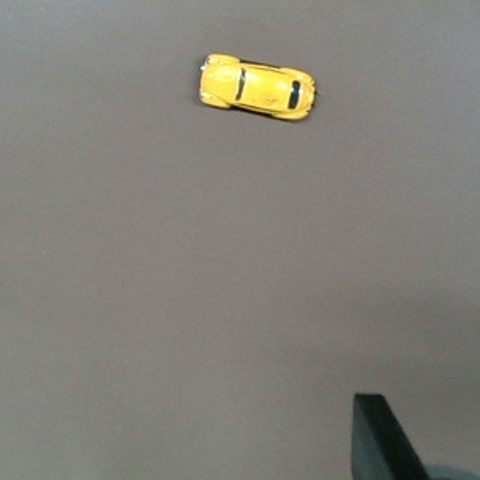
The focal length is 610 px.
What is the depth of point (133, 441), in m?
0.649
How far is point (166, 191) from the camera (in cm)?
60.7
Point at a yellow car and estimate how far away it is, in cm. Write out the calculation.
Pixel: (272, 90)
Endpoints: (200, 76), (313, 99)
Apparent span = sqrt((313 - 200)**2 + (99 - 76)**2) = 115 px
True span ~ 10.6 cm
Depth = focal length * true span / apparent span = 610 * 10.6 / 115 = 56.2 cm
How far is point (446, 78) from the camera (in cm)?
57.8
